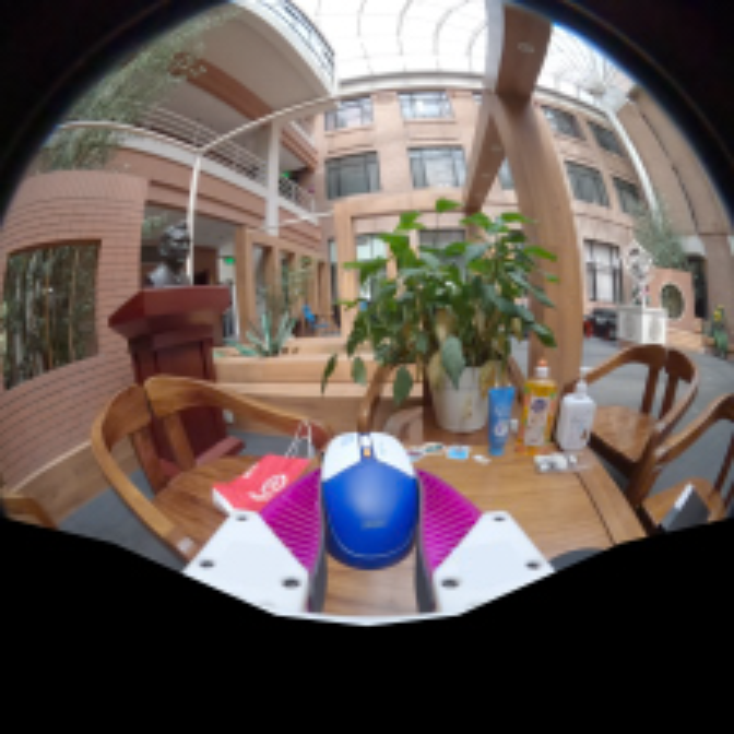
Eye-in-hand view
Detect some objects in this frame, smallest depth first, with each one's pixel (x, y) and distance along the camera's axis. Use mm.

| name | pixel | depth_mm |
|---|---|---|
| white pump bottle | [578, 414] | 518 |
| yellow bottle | [539, 414] | 545 |
| blue tube | [499, 398] | 575 |
| wooden chair | [181, 512] | 631 |
| red paper bag | [250, 493] | 697 |
| wooden chair | [368, 407] | 1025 |
| dark bust statue | [175, 247] | 1224 |
| red wooden podium | [175, 332] | 1295 |

